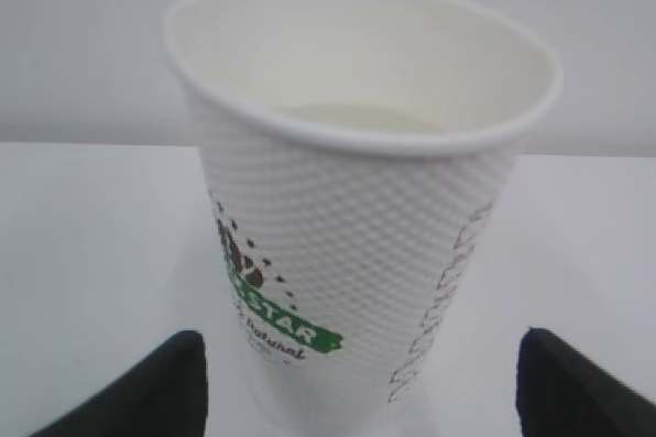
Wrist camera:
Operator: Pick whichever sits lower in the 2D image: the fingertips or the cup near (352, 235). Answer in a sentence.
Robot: In the 2D image, the fingertips appear lower than the cup near (352, 235).
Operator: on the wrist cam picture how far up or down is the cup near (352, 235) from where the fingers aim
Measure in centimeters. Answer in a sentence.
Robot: Shift 3.6 cm up to line up.
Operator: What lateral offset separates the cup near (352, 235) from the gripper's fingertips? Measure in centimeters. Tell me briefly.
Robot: 0.2 cm left, more or less.
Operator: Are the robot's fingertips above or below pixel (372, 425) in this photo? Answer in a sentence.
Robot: In the photo, the robot's fingertips are above pixel (372, 425).
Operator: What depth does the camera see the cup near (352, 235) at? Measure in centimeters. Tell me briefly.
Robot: Somewhere near 10.0 cm.
